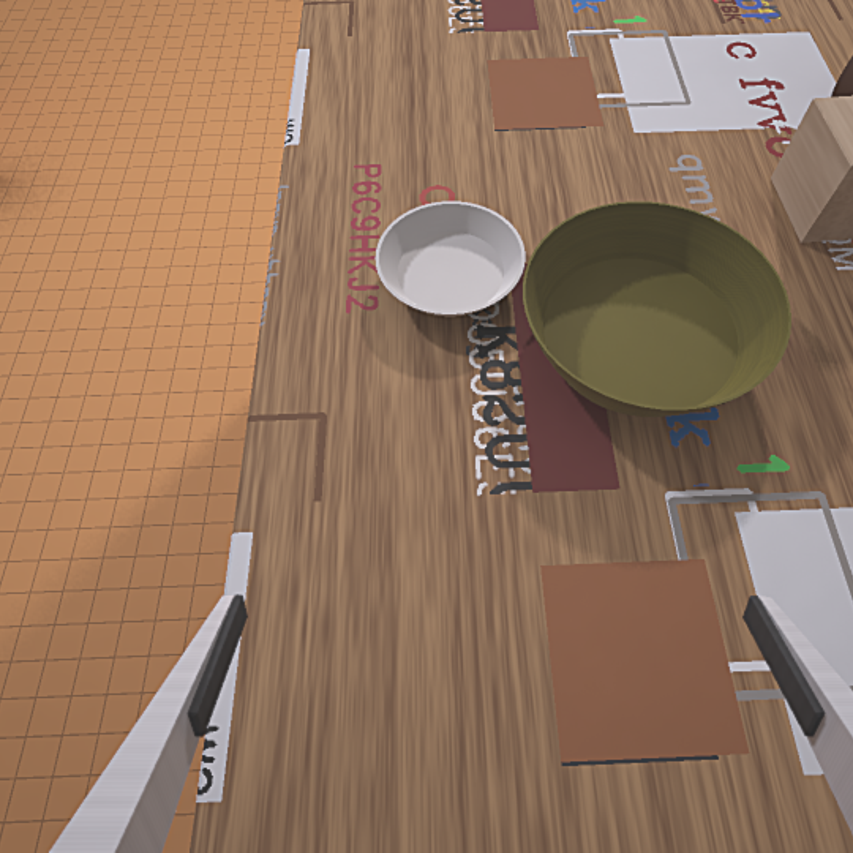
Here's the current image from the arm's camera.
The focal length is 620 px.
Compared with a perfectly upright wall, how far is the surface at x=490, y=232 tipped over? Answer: 37°.
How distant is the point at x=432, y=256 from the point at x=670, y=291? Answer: 5 inches.
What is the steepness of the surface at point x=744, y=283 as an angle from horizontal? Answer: 66°.
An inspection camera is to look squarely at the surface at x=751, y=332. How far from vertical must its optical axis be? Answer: 64°.
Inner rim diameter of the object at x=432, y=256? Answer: 3 inches.
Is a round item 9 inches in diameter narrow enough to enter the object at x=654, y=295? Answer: No.
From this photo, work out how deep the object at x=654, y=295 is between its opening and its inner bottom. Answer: 1 inch.
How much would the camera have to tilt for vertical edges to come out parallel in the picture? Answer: 62°.
